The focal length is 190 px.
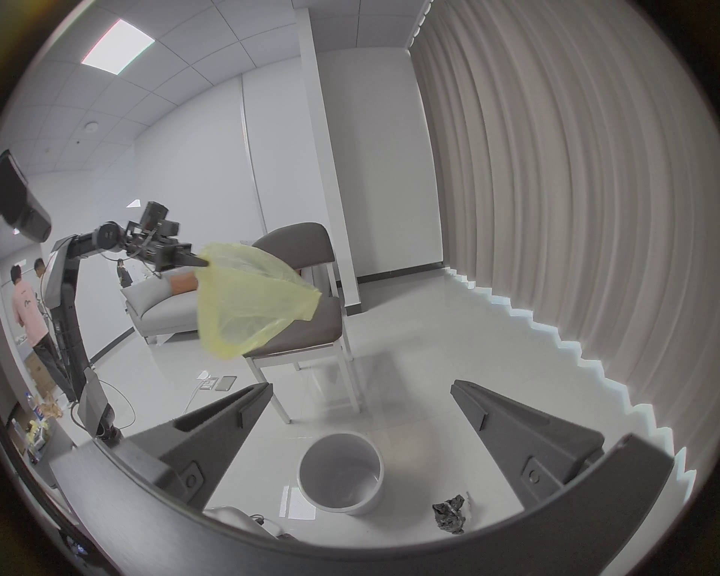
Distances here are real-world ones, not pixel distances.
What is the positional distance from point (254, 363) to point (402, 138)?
2.434 metres

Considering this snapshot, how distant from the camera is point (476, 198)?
52.82 inches

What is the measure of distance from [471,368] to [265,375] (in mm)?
1184

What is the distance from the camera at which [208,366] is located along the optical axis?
1205 millimetres

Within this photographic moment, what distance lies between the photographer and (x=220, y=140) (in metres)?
1.658

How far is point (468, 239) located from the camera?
1597mm

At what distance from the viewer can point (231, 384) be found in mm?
1017

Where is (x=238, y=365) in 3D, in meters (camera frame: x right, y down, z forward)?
(-0.868, 0.552, 1.194)

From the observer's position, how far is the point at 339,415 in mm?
771

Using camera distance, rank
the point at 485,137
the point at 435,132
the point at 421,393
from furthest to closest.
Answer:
the point at 435,132
the point at 485,137
the point at 421,393

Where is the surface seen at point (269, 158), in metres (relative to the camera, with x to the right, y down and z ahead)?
(-1.005, -1.447, 1.794)

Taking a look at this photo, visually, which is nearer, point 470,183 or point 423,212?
point 470,183

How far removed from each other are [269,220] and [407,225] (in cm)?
157.9

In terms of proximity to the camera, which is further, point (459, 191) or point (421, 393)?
point (459, 191)

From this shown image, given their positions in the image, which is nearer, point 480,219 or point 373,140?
point 480,219

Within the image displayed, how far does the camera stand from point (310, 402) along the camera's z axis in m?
0.858

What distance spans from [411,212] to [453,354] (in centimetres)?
165.2

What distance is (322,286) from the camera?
59.93 inches

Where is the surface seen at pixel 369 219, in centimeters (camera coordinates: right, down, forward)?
(11.1, -76.5, 207.9)

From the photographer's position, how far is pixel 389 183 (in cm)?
197.2

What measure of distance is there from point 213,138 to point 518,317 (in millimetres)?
3562

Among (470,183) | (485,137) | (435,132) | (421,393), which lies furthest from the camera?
(435,132)

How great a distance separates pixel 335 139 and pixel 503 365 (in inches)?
95.87
